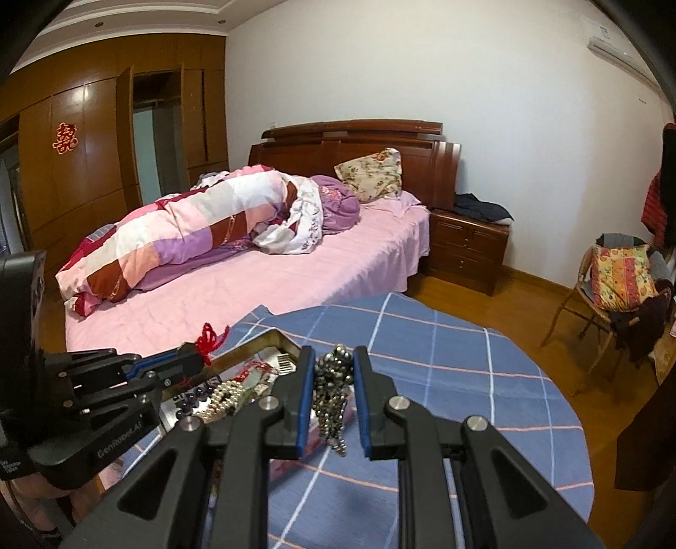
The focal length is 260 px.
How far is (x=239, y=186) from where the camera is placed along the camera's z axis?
3.002 ft

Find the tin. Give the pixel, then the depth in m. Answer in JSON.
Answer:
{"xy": [253, 344], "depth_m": 0.326}

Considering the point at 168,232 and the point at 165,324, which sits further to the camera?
the point at 168,232

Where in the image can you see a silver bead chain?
(332, 397)

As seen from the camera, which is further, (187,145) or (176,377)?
(187,145)

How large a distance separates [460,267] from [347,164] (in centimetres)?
106.1

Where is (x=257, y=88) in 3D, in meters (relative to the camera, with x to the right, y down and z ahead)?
(-0.789, -2.205, 2.134)

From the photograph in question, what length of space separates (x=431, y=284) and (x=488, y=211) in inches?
25.36

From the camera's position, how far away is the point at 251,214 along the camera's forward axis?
96.3cm

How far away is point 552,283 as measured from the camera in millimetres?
1464

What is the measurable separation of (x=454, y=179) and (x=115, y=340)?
1891mm

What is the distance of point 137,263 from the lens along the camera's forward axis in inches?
28.65

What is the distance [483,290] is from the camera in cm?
149.7

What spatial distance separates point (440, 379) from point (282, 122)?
268.6cm

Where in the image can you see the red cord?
(211, 338)

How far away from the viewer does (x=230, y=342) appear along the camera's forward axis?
36.7 centimetres

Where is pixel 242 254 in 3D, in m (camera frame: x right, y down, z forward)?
(-0.356, -0.141, 1.008)

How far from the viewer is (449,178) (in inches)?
57.27

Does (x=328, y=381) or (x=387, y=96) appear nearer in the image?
(x=328, y=381)

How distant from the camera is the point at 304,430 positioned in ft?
0.238
